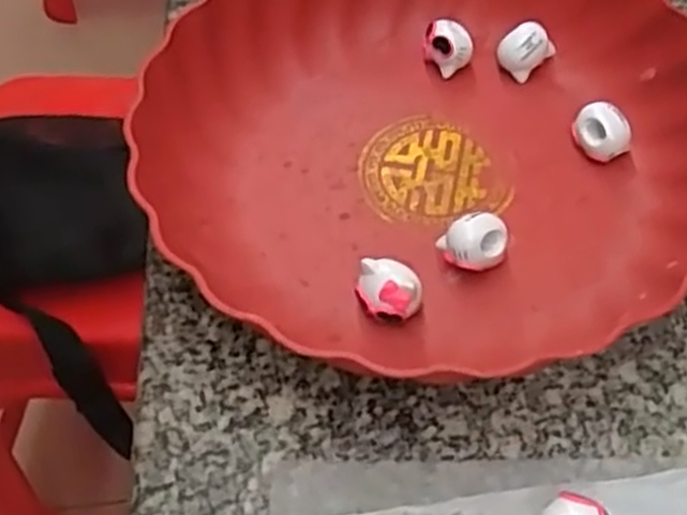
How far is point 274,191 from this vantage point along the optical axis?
377 millimetres

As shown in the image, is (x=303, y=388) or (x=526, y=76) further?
(x=526, y=76)

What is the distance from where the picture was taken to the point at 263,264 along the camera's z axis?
0.354m

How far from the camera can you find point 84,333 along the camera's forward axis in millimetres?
662

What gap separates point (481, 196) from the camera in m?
0.370

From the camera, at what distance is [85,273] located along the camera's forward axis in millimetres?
643

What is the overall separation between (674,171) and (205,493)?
0.230m

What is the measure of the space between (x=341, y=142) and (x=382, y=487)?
0.164 meters

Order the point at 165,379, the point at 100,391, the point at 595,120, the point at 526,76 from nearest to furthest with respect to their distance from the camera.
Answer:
1. the point at 165,379
2. the point at 595,120
3. the point at 526,76
4. the point at 100,391

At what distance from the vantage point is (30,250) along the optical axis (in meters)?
0.643

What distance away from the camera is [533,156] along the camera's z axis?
38.8 cm

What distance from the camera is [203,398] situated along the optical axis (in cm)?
32.5

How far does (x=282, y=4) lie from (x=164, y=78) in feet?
0.268

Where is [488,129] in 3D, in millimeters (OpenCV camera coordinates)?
(68, -61, 399)

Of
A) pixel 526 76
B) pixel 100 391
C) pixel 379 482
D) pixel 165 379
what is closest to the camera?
pixel 379 482

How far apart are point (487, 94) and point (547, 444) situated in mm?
182

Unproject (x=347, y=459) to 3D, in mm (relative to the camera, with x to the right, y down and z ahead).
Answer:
(2, 72, 307)

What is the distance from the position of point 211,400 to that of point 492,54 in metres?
0.225

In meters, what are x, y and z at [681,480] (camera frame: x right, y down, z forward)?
(0.116, 0.077, 0.289)

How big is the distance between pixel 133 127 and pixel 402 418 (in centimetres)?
15.5

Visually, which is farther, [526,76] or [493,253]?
[526,76]

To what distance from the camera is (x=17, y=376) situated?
2.267 feet

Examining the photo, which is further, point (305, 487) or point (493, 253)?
point (493, 253)
